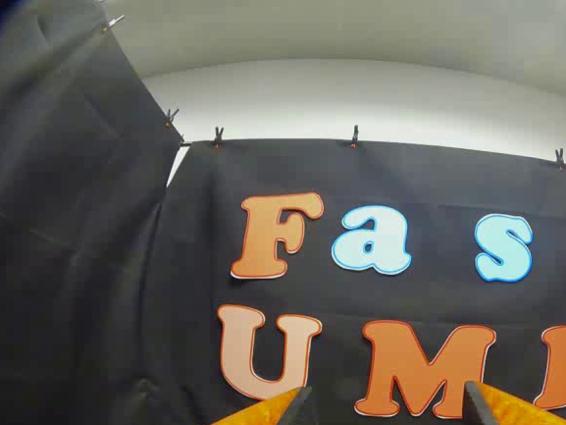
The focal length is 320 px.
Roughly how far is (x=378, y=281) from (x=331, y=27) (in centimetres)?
221.4

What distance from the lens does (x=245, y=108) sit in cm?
224.5

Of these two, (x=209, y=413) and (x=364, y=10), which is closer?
(x=209, y=413)

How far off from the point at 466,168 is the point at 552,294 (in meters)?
0.51

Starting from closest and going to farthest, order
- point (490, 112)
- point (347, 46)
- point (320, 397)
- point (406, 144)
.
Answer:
point (320, 397)
point (406, 144)
point (490, 112)
point (347, 46)

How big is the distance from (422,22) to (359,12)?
45.4 cm

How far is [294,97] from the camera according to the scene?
2172 millimetres

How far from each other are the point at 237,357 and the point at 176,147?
2.947 ft

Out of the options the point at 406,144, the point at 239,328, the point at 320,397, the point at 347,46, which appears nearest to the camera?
the point at 320,397

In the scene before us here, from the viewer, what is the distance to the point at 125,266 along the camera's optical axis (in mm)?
862

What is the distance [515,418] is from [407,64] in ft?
8.59

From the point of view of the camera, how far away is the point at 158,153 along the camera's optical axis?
1.07 m

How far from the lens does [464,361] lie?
1.810 ft

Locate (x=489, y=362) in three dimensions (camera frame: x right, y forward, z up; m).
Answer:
(0.464, 0.527, -0.406)

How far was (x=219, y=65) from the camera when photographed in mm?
2599

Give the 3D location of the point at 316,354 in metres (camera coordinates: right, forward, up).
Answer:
(0.063, 0.687, -0.393)

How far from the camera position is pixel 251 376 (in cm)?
71.5

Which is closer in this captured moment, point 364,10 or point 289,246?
point 289,246

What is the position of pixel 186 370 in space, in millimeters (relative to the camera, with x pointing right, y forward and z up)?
(-320, 774, -493)

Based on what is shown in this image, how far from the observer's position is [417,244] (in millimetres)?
743

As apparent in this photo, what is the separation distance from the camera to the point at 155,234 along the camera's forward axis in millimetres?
1001

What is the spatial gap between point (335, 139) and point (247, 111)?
4.488 ft
